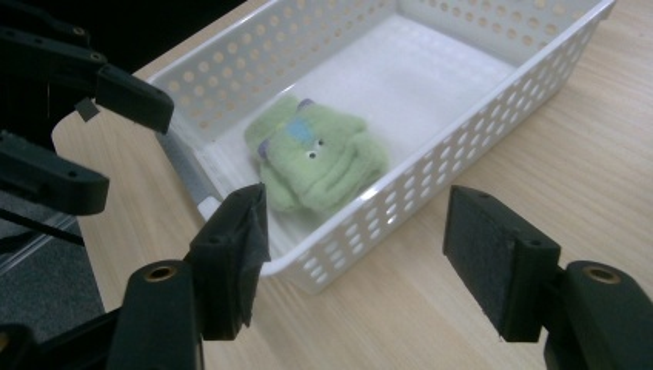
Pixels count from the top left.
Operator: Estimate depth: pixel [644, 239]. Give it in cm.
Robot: roughly 20 cm
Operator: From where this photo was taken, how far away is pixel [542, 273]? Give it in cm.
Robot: roughly 7 cm
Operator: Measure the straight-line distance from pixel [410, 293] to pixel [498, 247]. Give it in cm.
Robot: roughly 15 cm
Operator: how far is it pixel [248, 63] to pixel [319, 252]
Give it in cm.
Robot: roughly 21 cm
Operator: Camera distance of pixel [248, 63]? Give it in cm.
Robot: roughly 31 cm
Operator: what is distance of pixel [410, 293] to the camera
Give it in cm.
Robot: roughly 22 cm
